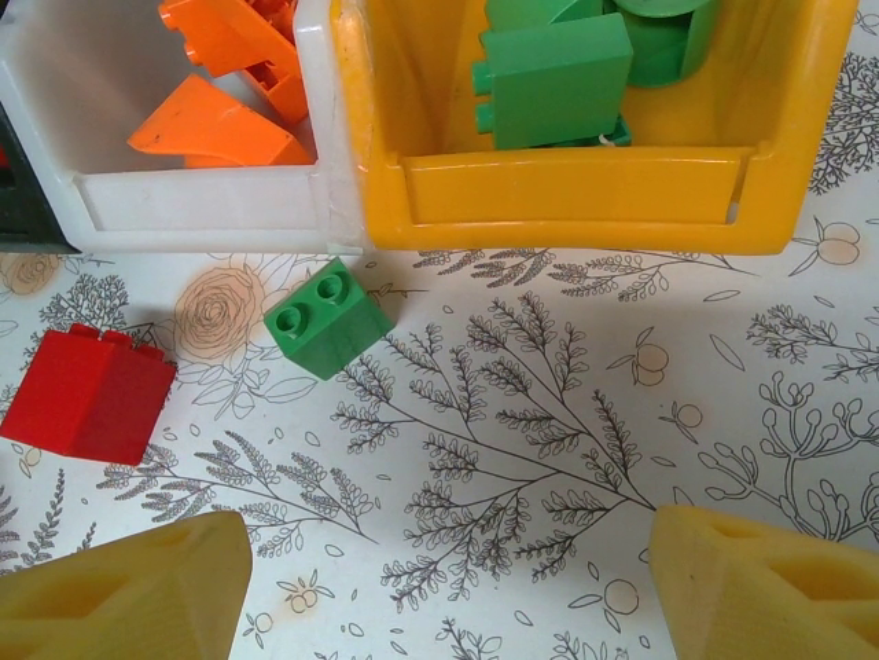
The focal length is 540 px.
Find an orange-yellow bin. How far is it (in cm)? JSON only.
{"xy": [712, 178], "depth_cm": 13.7}
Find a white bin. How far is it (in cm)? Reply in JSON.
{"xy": [89, 68], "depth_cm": 19.7}
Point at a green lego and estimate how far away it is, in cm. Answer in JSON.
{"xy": [327, 322], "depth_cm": 16.5}
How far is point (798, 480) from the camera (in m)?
0.146
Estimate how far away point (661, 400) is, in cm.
16.2
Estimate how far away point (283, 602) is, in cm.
16.7
